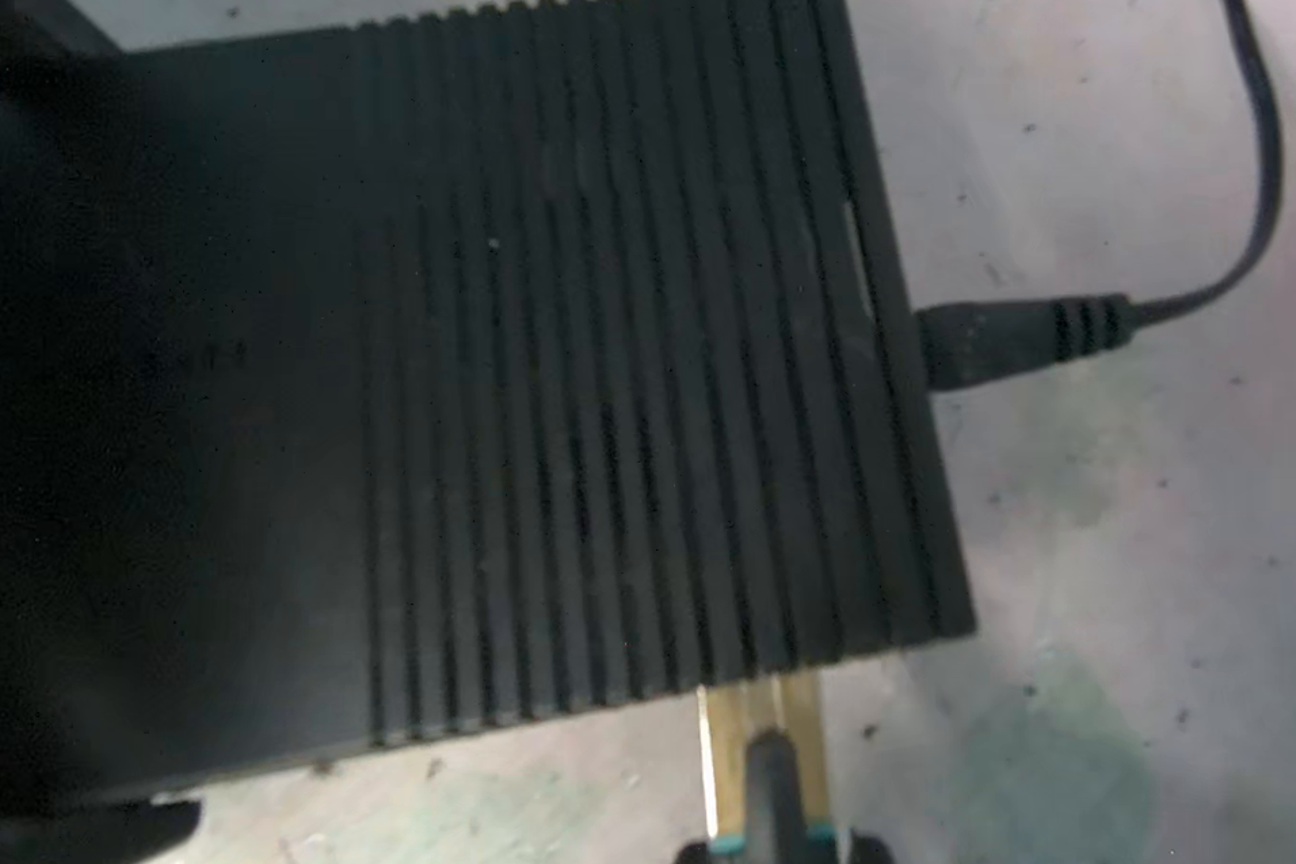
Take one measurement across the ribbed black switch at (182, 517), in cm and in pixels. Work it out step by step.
Physical size ≈ 6.5 cm
Opposite edges: (123, 57), (216, 782)
Size in the image = √((216 − 123)² + (782 − 57)²) = 731 px
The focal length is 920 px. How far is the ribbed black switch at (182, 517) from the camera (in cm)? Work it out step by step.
Distance from the camera = focal length × physical size / size in the image = 920 × 6.5 / 731 = 8.2 cm
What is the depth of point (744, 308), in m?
0.085
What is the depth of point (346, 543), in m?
0.077
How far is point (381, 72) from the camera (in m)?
0.092
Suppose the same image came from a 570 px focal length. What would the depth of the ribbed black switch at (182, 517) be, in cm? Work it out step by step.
Distance from the camera = focal length × physical size / size in the image = 570 × 6.5 / 731 = 5.1 cm
